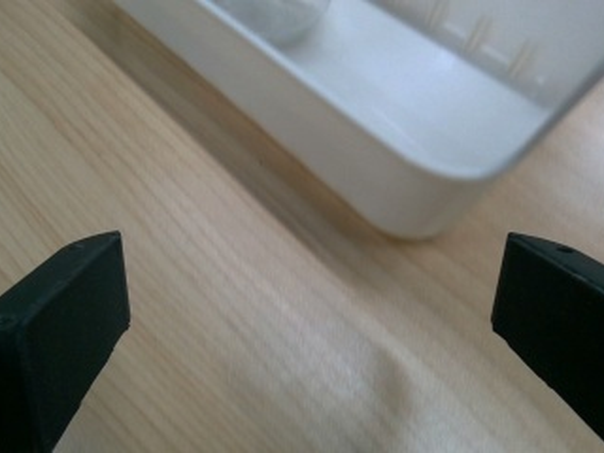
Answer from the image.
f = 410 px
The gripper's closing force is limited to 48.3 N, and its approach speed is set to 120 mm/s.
**From the viewpoint of this shot, is the white tub located at x=401, y=178 under 18 cm away?**
yes

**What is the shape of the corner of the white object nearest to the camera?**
The nearest corner of the white object is rounded.

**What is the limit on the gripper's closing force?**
The gripper's closing force is limited to 48.3 N.

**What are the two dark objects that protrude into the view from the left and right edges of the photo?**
They appear to be the fingers of the gripper.

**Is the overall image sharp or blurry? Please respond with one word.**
Blurry.

